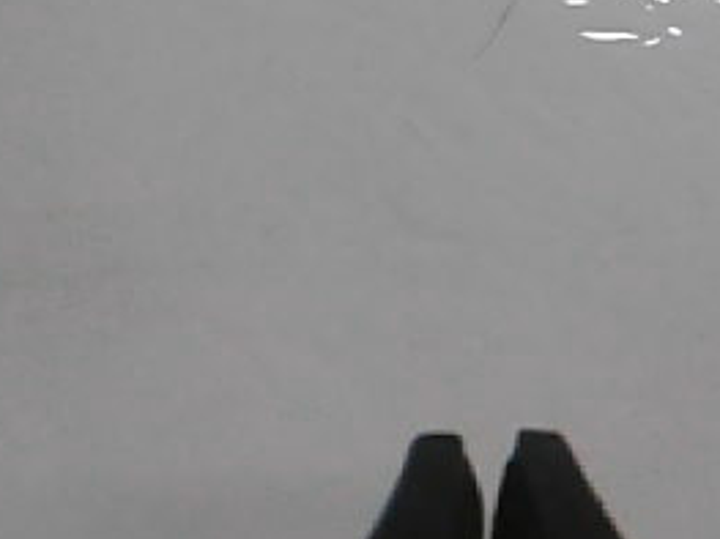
Operator: Depth comparison between pixel (x=447, y=165) and pixel (x=584, y=502): which is farther?
Robot: Pixel (x=447, y=165)
Operator: Which one is less deep in the scene, pixel (x=433, y=455) or pixel (x=349, y=411)?
Robot: Pixel (x=433, y=455)
Operator: Please tell me the depth of pixel (x=264, y=138) as seen from the camera. Round it. Don't use digits.
Robot: Twenty-nine centimetres
Operator: Judging from the image, how far is pixel (x=349, y=411) from pixel (x=444, y=291)? Round it. Don't use digits.
Robot: Three centimetres
Operator: From where this photo was taken, how far away is pixel (x=102, y=58)? Round it. Don't use digits.
Robot: Twenty-nine centimetres
Operator: Find the distance between pixel (x=444, y=291) and the camera. Round it. Don't use digits.
Robot: Twenty-eight centimetres
